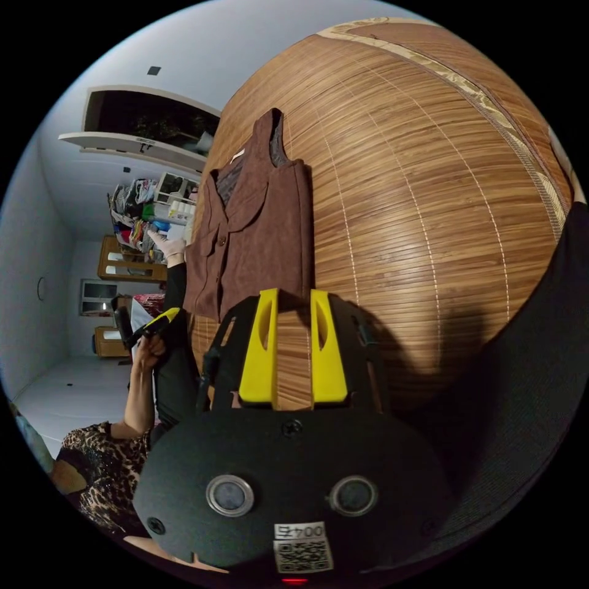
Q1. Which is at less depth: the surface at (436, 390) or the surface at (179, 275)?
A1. surface at (436, 390)

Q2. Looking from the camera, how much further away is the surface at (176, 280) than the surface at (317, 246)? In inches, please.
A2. 20.0

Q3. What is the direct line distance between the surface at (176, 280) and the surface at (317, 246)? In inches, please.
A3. 31.4

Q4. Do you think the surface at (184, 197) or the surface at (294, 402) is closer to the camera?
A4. surface at (294, 402)

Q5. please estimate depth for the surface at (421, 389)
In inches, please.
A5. 5.0

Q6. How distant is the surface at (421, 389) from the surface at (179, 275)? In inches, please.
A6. 37.5

